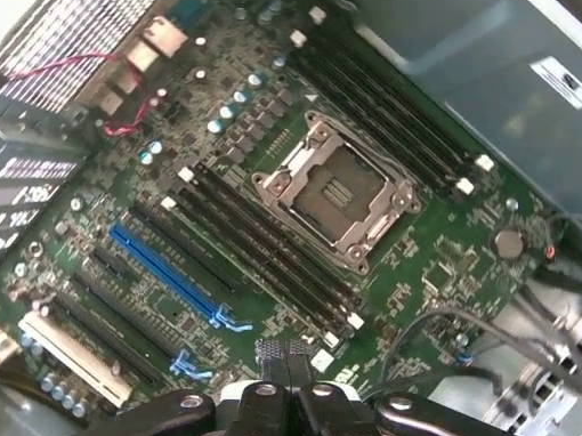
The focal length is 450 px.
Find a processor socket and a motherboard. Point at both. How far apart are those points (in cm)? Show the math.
Processor socket: pixel (337, 192), depth ≈ 31.2 cm
Motherboard: pixel (291, 195), depth ≈ 30.3 cm
Difference in the image plane ≈ 3.2 cm
Depth difference = 31.2 - 30.3 = 0.9 cm
Distance = √(difference in the image plane² + depth difference²) = √(3.2² + 0.9²) = 3.3 cm
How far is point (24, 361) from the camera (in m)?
0.308
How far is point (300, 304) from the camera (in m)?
0.311
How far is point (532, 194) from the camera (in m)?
0.317
